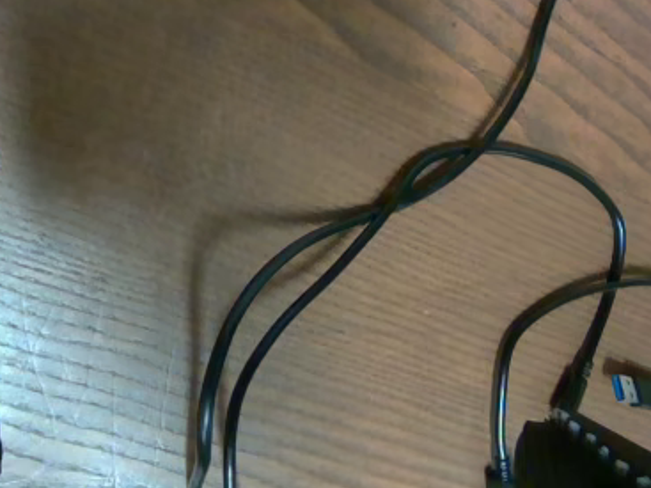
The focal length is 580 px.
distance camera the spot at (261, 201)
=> 21.3cm
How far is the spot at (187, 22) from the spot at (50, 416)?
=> 14.7cm
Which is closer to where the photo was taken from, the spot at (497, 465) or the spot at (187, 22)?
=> the spot at (187, 22)
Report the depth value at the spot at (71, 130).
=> 18.3cm
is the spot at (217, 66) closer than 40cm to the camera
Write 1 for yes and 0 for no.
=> 1
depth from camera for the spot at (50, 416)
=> 19.6cm
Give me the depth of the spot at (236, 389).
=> 22.2cm
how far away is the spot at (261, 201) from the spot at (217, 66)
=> 5.1cm
